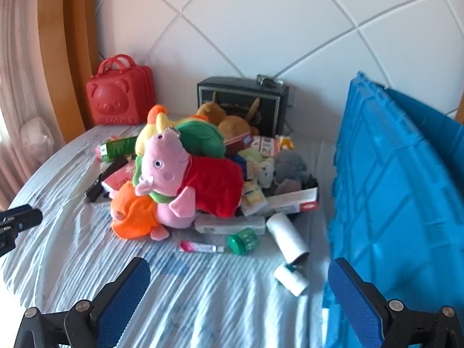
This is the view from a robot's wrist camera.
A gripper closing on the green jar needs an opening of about 2.1 inches.
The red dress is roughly 3.8 inches across.
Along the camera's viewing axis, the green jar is 14.6 inches out.
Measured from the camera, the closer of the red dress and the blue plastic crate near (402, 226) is the blue plastic crate.
